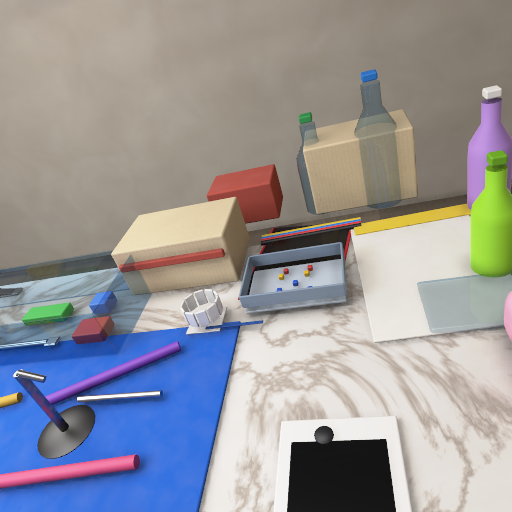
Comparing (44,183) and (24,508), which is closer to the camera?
(24,508)

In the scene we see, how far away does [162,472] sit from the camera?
657mm

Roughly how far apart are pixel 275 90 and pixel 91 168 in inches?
51.74

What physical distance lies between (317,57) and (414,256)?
1.656m

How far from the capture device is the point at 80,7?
7.280 ft

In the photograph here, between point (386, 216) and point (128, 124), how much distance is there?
1.676 m

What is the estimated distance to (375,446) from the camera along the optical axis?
0.597m

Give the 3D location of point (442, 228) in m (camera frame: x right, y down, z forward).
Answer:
(0.439, -0.065, 0.987)

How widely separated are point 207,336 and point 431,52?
1995 mm

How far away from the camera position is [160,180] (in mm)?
2748

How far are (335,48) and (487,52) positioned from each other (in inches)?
29.66

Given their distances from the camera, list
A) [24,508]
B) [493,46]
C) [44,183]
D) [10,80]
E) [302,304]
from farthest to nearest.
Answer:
[44,183], [10,80], [493,46], [302,304], [24,508]

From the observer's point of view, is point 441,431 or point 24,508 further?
point 24,508

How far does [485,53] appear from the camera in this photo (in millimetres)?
2103

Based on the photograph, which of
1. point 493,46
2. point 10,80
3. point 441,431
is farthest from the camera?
point 10,80

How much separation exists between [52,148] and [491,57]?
102.15 inches

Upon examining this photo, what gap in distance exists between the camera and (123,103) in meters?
2.485

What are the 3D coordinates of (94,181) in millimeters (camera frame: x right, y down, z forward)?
(-1086, -501, 2816)

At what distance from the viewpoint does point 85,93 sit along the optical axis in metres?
2.480

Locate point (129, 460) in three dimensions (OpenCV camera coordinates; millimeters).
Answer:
(-201, 325, 666)

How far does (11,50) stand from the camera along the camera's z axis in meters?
2.392

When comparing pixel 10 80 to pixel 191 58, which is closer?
pixel 191 58

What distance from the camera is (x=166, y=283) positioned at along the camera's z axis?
107.5cm
